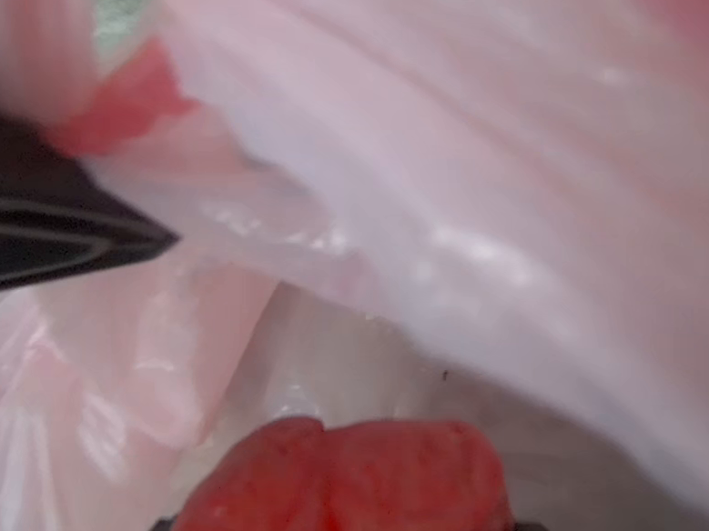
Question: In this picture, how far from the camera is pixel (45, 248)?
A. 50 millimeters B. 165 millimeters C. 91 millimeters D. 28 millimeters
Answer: C.

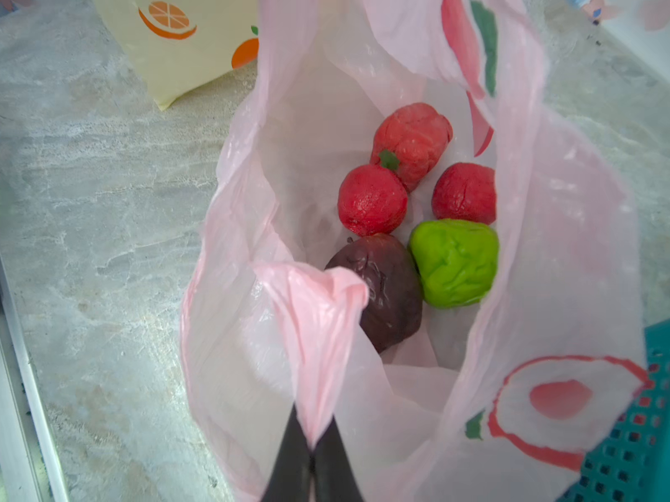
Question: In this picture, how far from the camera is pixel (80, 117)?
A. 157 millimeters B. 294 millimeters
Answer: B.

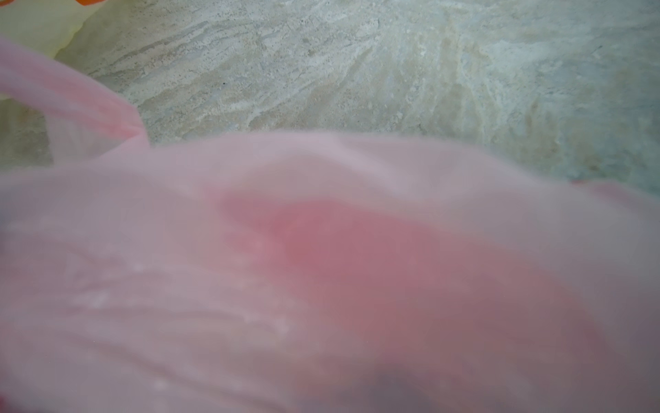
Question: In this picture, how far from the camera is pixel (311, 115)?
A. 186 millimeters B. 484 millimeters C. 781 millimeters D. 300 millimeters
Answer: A.

